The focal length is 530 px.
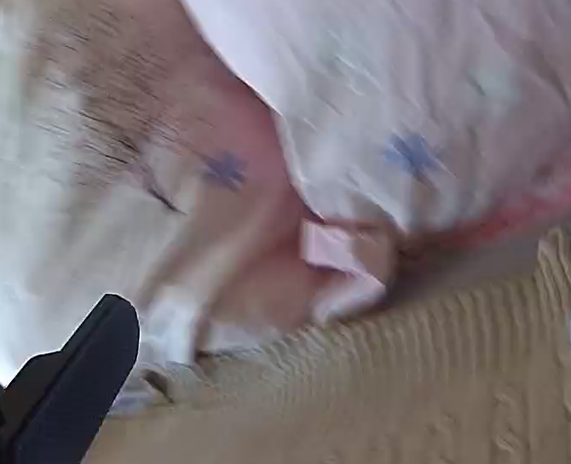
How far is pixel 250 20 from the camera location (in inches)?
7.69

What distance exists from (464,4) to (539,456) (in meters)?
0.149

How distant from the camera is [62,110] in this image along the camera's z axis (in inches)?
11.12

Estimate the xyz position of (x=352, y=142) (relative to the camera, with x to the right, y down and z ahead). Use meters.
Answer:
(0.027, -0.036, 0.208)

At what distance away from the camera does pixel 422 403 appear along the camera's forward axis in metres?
0.199

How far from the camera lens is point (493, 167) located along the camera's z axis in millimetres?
194

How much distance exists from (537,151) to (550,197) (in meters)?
0.033

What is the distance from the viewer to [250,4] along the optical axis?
190 millimetres

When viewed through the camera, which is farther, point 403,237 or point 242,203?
point 242,203

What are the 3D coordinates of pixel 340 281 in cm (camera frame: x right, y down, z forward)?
(2.8, 2.5, 26.6)

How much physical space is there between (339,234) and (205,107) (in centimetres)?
10.2

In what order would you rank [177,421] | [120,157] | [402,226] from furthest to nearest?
[177,421] → [120,157] → [402,226]

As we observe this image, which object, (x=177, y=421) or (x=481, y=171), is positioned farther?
(x=177, y=421)

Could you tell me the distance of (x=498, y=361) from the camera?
18.3cm

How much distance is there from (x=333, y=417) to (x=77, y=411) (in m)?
0.164

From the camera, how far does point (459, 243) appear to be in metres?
0.240

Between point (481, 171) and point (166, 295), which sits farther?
point (166, 295)

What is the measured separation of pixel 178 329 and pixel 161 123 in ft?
0.406

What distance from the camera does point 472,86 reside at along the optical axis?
16.8 cm

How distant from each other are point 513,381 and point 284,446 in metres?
0.119

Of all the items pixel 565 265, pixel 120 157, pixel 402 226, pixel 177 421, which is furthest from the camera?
pixel 177 421

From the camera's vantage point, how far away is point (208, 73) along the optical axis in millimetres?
277

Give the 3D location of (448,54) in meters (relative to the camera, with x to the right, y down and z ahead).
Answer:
(0.055, -0.059, 0.163)
